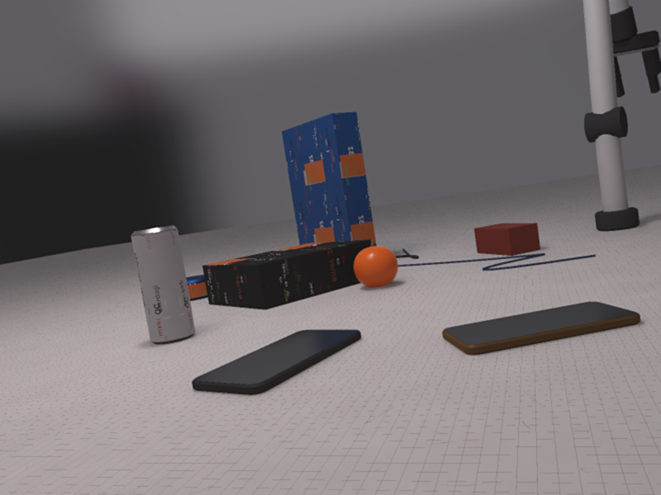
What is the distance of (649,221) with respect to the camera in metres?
1.14

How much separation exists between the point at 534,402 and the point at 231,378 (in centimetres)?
23.3

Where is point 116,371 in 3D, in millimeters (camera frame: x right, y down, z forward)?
(-212, 123, 589)

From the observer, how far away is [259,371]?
1.570ft

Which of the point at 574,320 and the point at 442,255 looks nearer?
the point at 574,320

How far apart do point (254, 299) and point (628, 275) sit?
47.1cm

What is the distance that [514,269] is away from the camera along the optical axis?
83.1 centimetres

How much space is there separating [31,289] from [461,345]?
1.74 m

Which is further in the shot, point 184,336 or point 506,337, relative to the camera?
point 184,336

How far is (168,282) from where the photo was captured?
2.231 ft

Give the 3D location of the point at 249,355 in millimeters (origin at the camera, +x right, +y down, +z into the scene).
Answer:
(-73, 98, 538)

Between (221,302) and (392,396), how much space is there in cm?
55.2

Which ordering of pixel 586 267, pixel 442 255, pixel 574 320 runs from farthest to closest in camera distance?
pixel 442 255, pixel 586 267, pixel 574 320

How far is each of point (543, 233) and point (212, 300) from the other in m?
0.70

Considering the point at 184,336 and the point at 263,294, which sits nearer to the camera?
the point at 184,336

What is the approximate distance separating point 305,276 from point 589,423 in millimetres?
574

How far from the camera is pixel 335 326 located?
642 mm

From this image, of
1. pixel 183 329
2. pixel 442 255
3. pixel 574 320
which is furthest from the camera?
pixel 442 255

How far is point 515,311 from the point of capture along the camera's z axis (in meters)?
0.58

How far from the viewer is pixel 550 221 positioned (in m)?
1.45

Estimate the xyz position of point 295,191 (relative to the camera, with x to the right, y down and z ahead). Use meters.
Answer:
(-0.072, -0.114, 1.212)

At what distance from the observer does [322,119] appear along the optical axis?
3.587 feet

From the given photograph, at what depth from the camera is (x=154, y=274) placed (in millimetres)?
676
